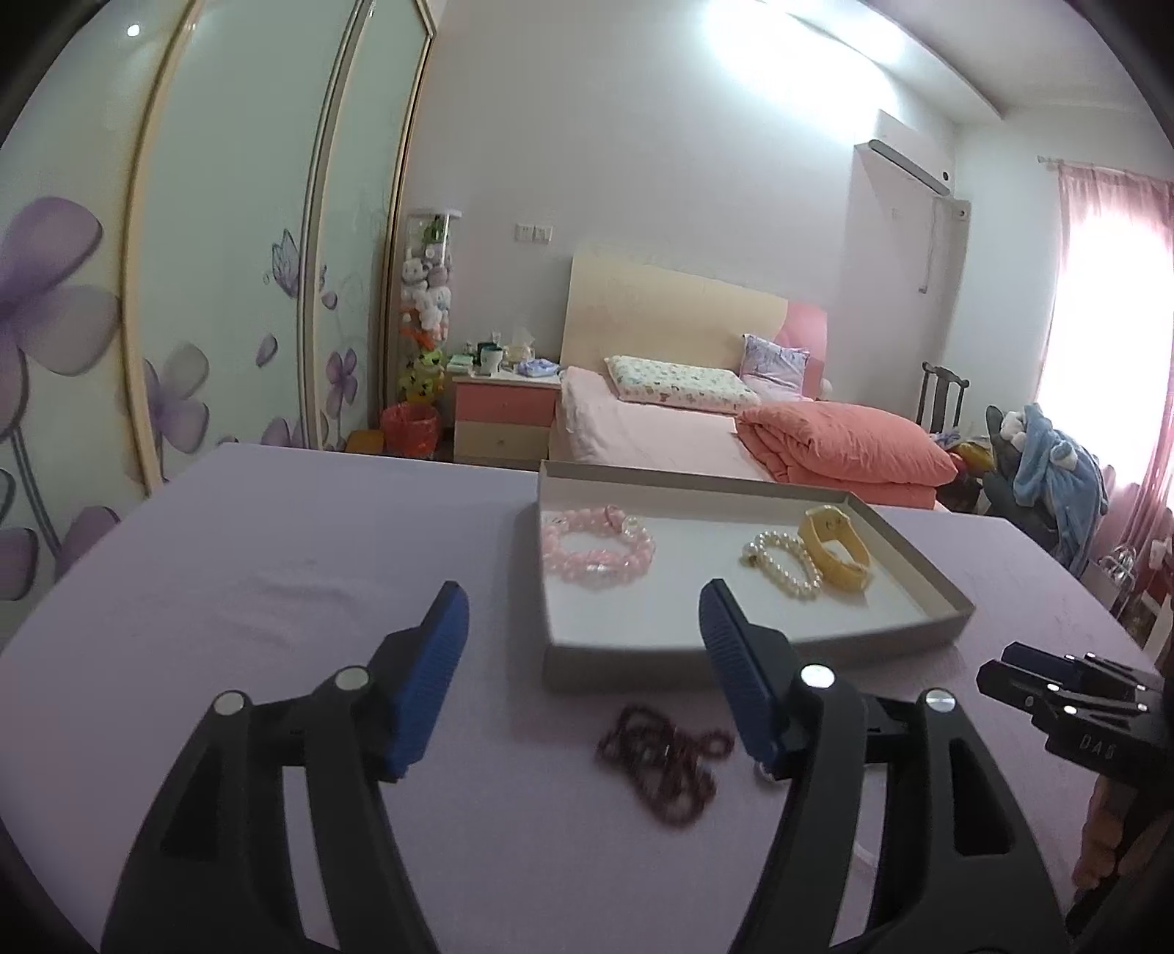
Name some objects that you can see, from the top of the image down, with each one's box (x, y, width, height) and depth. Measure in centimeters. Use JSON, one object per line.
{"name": "dark wooden chair", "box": [916, 362, 55, 71], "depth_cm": 199.8}
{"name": "pink nightstand", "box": [451, 372, 110, 98], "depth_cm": 192.4}
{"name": "pink folded quilt", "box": [736, 402, 221, 107], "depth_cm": 116.1}
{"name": "red plastic bucket", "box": [381, 402, 60, 57], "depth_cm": 175.9}
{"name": "shallow white box", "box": [538, 462, 436, 229], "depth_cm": 25.0}
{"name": "yellow wristwatch", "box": [799, 505, 72, 86], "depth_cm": 35.6}
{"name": "pink bead bracelet", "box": [542, 506, 113, 80], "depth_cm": 29.4}
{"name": "white pearl bracelet", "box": [742, 531, 81, 68], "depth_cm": 33.2}
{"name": "dark red beaded bracelet", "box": [597, 704, 137, 123], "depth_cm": 17.0}

